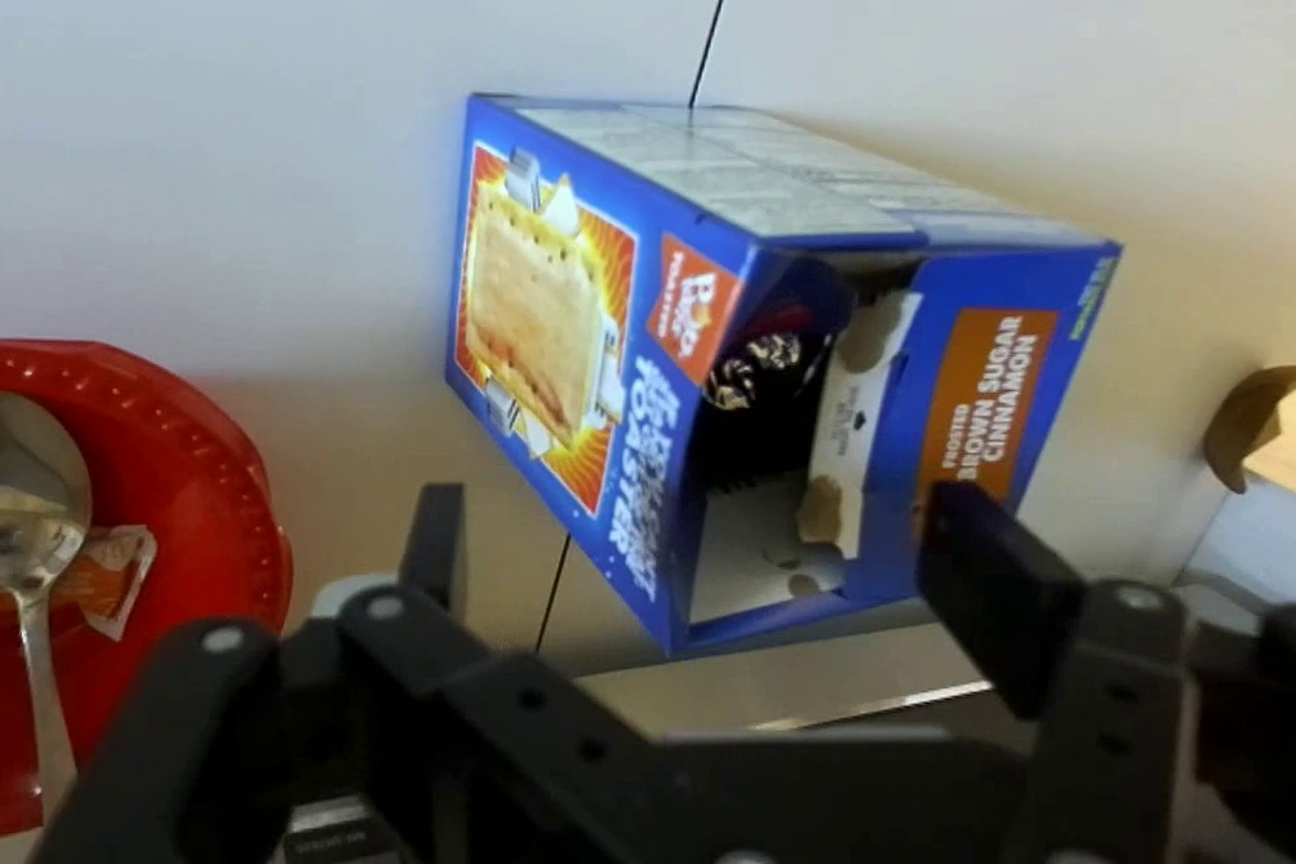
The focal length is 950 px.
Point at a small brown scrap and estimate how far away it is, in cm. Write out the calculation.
Location: (1254, 422)
Edge pixels: (1215, 474), (1282, 365)
Apparent size = √((1282 − 1215)² + (474 − 365)²) = 128 px
Actual size ≈ 6.5 cm
Depth = focal length × actual size / apparent size = 950 × 6.5 / 128 = 48.2 cm
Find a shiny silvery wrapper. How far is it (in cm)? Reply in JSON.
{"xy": [755, 371], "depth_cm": 20.3}
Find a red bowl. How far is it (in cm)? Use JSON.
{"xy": [209, 477], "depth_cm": 23.0}
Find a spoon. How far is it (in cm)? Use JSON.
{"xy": [17, 491], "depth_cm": 23.7}
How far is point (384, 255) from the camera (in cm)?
27.7
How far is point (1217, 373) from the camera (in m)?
0.494
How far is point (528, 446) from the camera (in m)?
0.248
